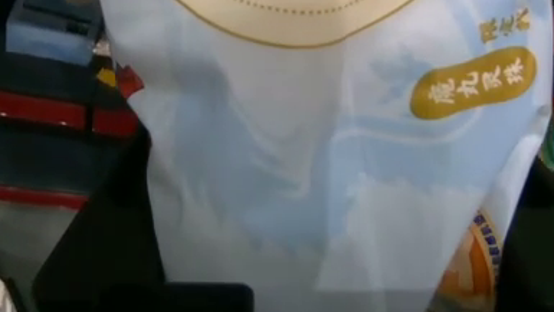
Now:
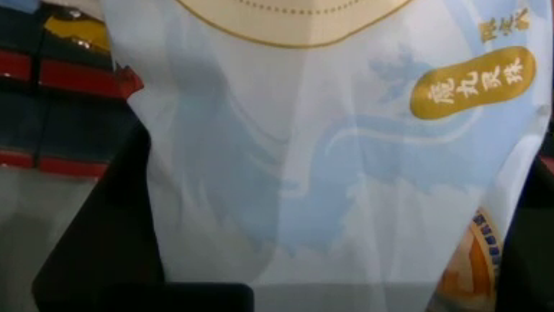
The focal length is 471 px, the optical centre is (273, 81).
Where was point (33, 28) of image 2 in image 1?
[87, 79]
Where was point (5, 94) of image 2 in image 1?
[62, 139]
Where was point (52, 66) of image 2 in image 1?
[104, 114]
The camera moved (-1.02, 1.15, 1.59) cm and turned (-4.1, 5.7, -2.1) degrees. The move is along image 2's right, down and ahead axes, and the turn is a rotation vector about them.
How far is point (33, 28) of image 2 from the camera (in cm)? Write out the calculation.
Match in image 1: (87, 79)
Lens distortion: small
Without the rotation = (87, 79) rotated by (4.1, -5.7, 2.1) degrees = (30, 36)
Shift in y = 36 − 28 = 8 px, too small to triangulate
Depth ≈ 65.7 cm
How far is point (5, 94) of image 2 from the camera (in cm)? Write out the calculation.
Match in image 1: (62, 139)
Lens distortion: small
Without the rotation = (62, 139) rotated by (4.1, -5.7, 2.1) degrees = (3, 98)
Shift in y = 98 − 94 = 4 px, too small to triangulate
Depth ≈ 95.8 cm
